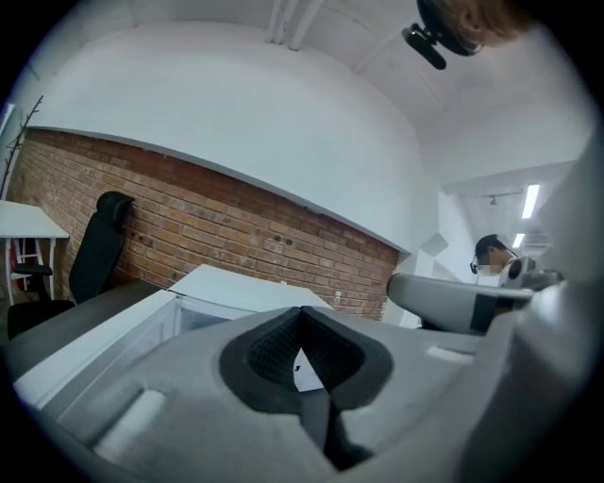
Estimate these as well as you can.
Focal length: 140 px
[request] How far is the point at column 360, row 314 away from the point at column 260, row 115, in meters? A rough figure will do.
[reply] 1.54 meters.
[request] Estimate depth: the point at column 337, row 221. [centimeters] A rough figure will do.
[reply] 94 centimeters.
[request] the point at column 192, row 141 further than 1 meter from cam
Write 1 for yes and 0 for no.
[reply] 0
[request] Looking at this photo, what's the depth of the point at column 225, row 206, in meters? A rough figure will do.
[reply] 0.69 meters.
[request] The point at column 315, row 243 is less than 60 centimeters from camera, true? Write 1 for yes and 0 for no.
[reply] 0
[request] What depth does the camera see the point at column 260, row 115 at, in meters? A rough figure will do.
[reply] 0.61 meters.
